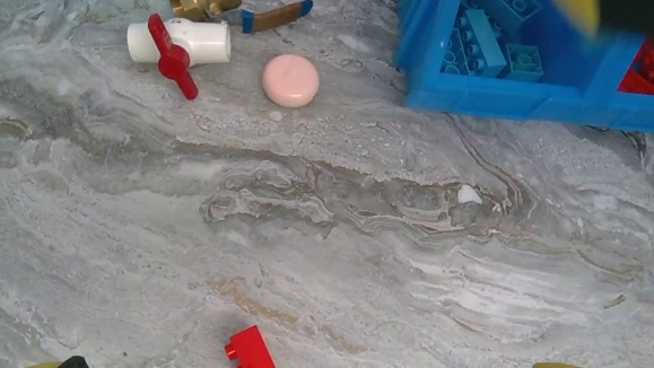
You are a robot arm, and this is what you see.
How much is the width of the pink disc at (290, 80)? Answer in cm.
4.8
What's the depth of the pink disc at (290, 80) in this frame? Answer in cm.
37.5
